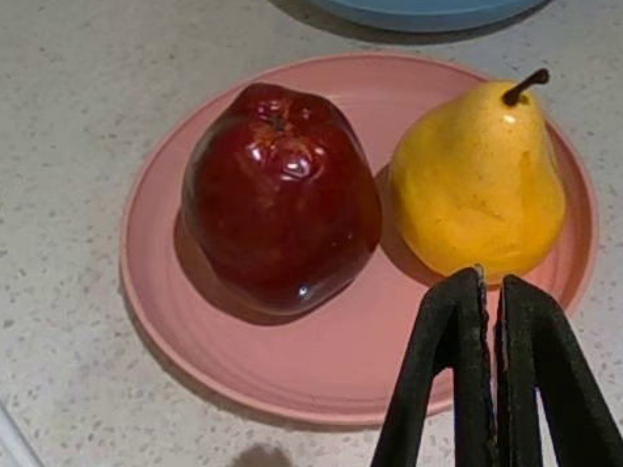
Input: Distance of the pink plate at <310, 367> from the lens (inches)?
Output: 13.8 in
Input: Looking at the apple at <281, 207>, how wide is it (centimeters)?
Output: 7.1 cm
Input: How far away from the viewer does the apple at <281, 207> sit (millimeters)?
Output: 304 mm
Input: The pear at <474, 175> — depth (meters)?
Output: 0.319 m
